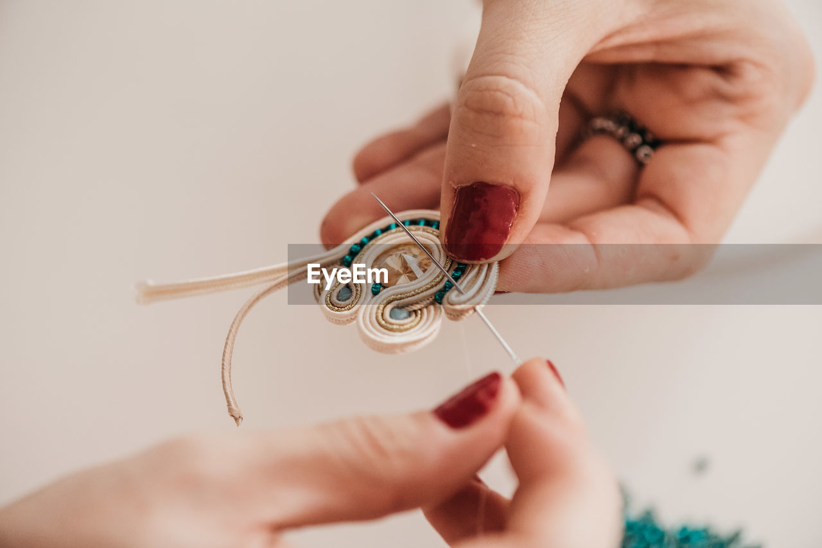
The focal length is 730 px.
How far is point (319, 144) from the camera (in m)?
0.21
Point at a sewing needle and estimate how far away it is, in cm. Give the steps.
Position in the image: (453, 281)
Opposite edges: (372, 192), (520, 363)
Span in pixels = √((520 − 372)² + (363 − 192)²) = 226 px
Physical span ≈ 3.7 cm
Distance = focal length × physical span / span in pixels = 730 × 3.7 / 226 = 12.0 cm
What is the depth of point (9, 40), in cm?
19.1
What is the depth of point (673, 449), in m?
0.17
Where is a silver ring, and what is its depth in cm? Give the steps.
Position in the image: (625, 134)
Opposite edges: (591, 119), (656, 149)
Span in pixels = √((656 − 591)² + (149 − 119)²) = 72 px
Physical span ≈ 1.7 cm
Distance = focal length × physical span / span in pixels = 730 × 1.7 / 72 = 17.2 cm
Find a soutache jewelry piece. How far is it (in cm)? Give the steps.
Position in the image: (361, 303)
Opposite edges: (141, 303), (496, 273)
Span in pixels = √((496 − 141)² + (303 − 273)²) = 356 px
Physical span ≈ 6.0 cm
Distance = focal length × physical span / span in pixels = 730 × 6.0 / 356 = 12.3 cm
